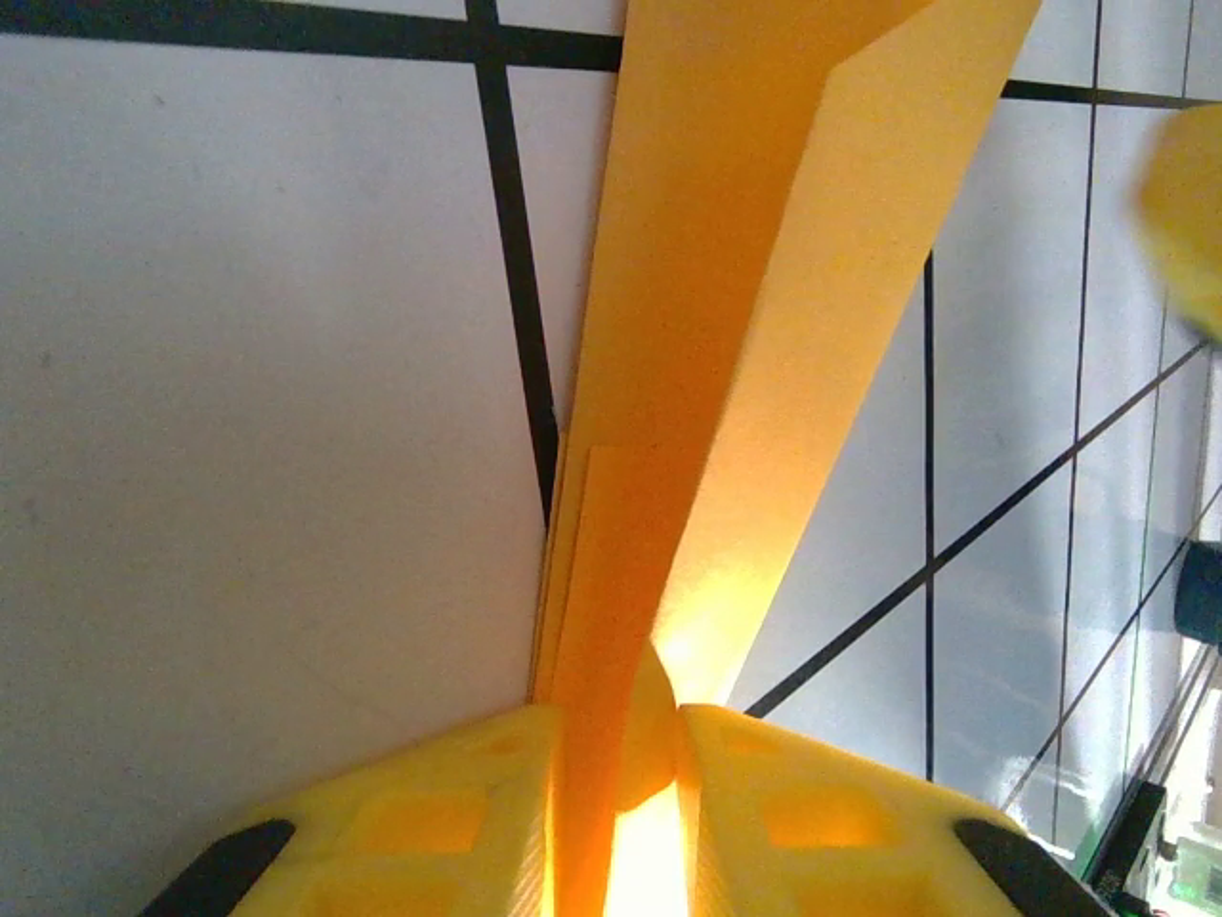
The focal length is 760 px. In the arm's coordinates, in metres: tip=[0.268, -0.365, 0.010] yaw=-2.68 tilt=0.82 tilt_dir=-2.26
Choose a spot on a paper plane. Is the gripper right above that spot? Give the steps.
Paper plane: pixel (764, 287)
Where the gripper would land: (618, 738)
Gap right in the image ≈ 0.014 m
Gap up in the image ≈ 0.055 m
Image right, in the arm's axes = (cos(yaw), sin(yaw)) = (cos(-2.68), sin(-2.68)) = (-0.895, -0.445)
Image up, in the arm's axes = (-sin(yaw), cos(yaw)) = (0.445, -0.895)
Move = gap right · image right + gap up · image up = 0.014 · (-0.895, -0.445) + 0.055 · (0.445, -0.895) = (0.012, -0.055) m
New position = tip + move = (0.268, -0.365) + (0.012, -0.055) = (0.280, -0.420) m
Length of the move = √(0.012² + (-0.055)²) = 0.056 m
Lined up (within 0.02 m)? 0.056 ≥ 0.02, so no
